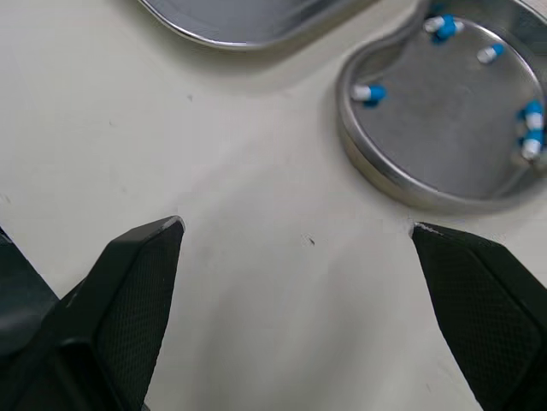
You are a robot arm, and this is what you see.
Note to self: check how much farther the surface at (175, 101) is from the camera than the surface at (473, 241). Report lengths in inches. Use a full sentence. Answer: Subtracting the depth of the surface at (473, 241) from that of the surface at (175, 101) gives 4.0 in.
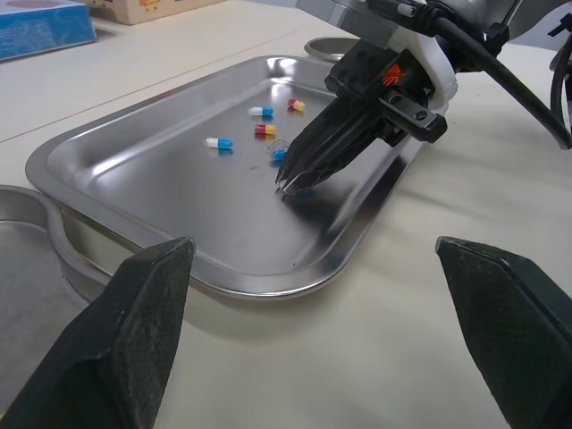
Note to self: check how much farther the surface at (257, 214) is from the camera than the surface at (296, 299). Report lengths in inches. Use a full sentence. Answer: Subtracting the depth of the surface at (296, 299) from that of the surface at (257, 214) gives 2.0 in.
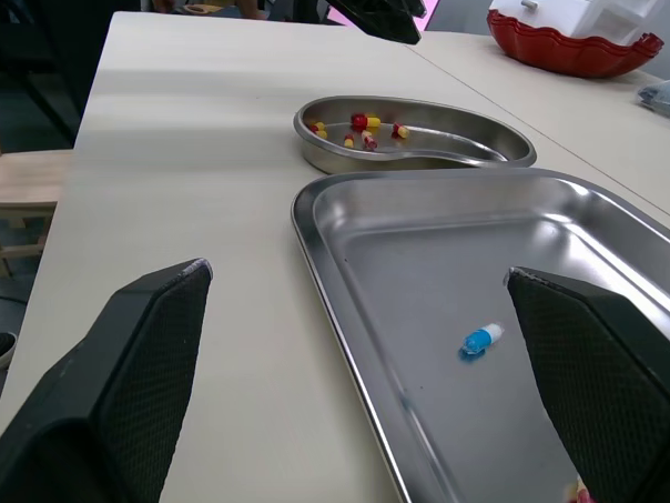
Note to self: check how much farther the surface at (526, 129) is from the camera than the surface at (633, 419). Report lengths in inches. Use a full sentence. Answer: Subtracting the depth of the surface at (633, 419) from that of the surface at (526, 129) gives 14.5 in.
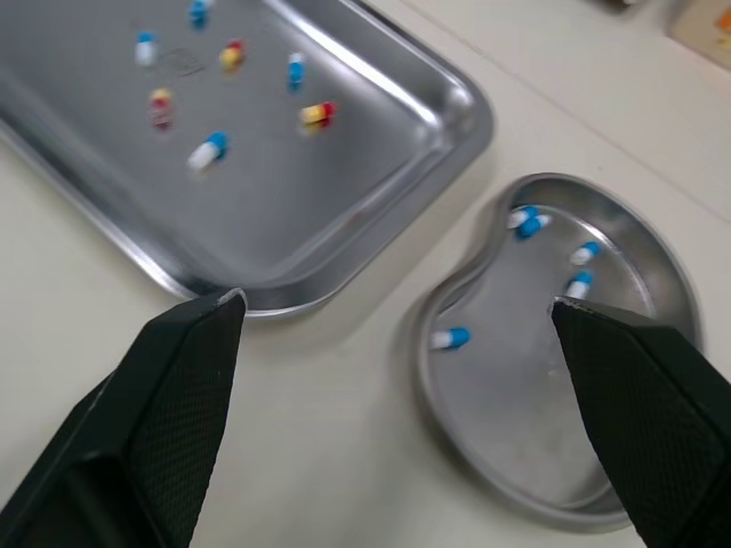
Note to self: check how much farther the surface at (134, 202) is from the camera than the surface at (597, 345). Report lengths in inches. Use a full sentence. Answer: Subtracting the depth of the surface at (597, 345) from that of the surface at (134, 202) gives 3.8 in.
